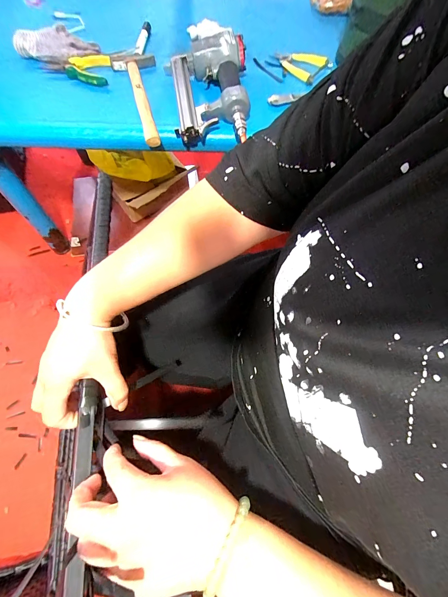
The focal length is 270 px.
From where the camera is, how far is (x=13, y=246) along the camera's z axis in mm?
1014

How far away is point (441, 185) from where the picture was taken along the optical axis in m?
0.16

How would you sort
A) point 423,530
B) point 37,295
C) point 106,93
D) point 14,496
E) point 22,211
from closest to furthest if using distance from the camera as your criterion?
point 423,530
point 106,93
point 14,496
point 22,211
point 37,295

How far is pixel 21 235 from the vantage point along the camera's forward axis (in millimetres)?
1026

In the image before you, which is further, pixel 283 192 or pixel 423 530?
pixel 283 192

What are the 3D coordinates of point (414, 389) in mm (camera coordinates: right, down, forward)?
(102, 49, 145)

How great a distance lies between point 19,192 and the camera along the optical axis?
74.4cm

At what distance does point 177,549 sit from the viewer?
195mm

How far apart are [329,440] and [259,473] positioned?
0.469 ft

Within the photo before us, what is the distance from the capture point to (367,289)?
18.2 centimetres

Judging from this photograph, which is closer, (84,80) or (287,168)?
(287,168)

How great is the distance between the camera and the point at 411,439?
141 mm

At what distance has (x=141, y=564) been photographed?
0.19 meters

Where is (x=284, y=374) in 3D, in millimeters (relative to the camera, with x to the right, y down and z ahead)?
(56, 71, 252)

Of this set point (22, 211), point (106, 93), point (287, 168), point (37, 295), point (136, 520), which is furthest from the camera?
point (37, 295)

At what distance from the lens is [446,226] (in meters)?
0.16

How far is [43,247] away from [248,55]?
0.91 meters

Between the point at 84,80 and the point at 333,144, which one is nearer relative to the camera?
the point at 333,144

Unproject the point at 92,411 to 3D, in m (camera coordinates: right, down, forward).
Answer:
(-0.132, 0.114, 0.272)

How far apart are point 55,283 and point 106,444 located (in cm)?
85.7

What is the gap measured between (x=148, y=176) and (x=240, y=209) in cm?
80.6

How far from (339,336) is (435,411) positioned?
0.224 ft

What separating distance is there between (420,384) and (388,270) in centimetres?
7.2
